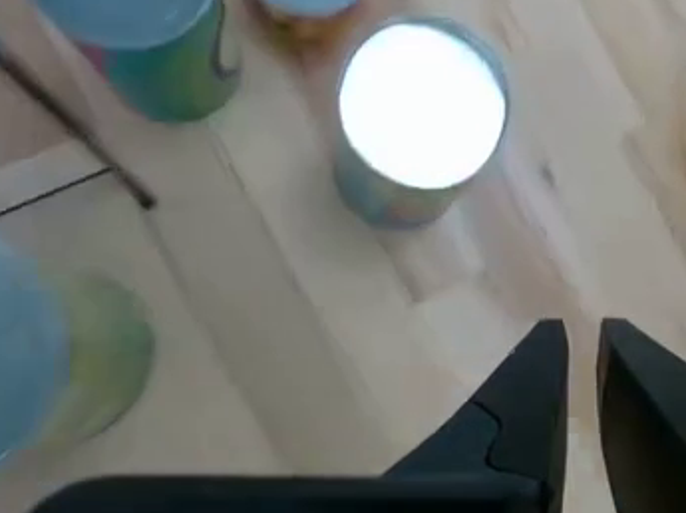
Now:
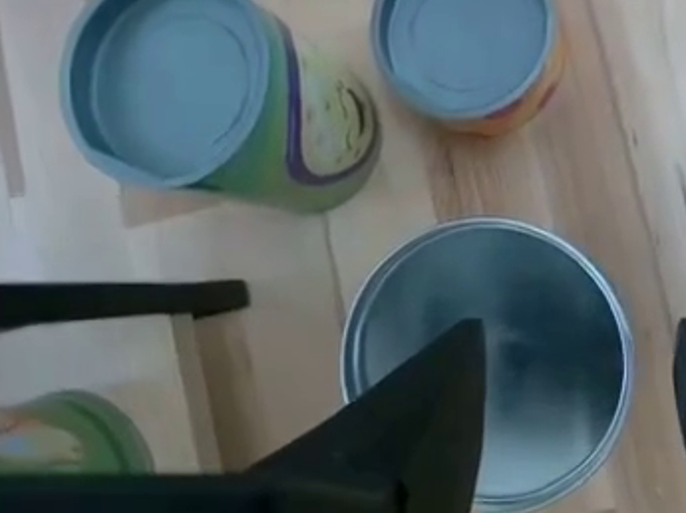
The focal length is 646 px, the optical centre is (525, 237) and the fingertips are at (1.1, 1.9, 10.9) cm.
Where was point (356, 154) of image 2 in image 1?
[236, 62]
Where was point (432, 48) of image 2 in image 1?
out of view
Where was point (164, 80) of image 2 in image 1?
out of view
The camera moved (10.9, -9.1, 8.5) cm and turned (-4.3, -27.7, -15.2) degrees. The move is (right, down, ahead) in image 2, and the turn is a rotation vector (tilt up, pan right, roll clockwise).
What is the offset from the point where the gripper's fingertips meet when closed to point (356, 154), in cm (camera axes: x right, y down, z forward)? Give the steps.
In image 1: (236, 62)
Lens distortion: small
Without the rotation = (236, 62) rotated by (4.3, 27.7, 15.2) degrees = (618, -3)
Disparity in x = 618 - 356 = 262 px
Pixels from centre = 618 - 525 = 93 px
Depth = (focal length * move right - pixels from centre * move ahead) / disparity = (646 * 10.9 - 93 * 8.5) / 262 = (7041.4 - 790.5) / 262 = 6250.9 / 262 = 23.9 cm
Right of the camera = (x - centre x) * depth / focal length = (356 - 525) * 23.9 / 646 = -6.3 cm
Down from the camera = (y - centre y) * depth / focal length = (154 - 237) * 23.9 / 646 = -3.1 cm
Offset = (right, down, depth) - fingertips = (-6.3, -3.1, 23.9) - (1.1, 1.9, 10.9) = (-7.4, -5.0, 13.0) cm
Between the fingers? no
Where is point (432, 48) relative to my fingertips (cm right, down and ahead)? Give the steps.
In image 1: out of view, so can't triangulate
Depth by eye ~ 22.8 cm
Right of the camera = (x - centre x) * depth / focal length = (432 - 525) * 22.8 / 646 = -3.3 cm
Down from the camera = (y - centre y) * depth / focal length = (48 - 237) * 22.8 / 646 = -6.7 cm
Offset = (right, down, depth) - fingertips = (-3.3, -6.7, 22.8) - (1.1, 1.9, 10.9) = (-4.4, -8.6, 11.9) cm
Between the fingers? no
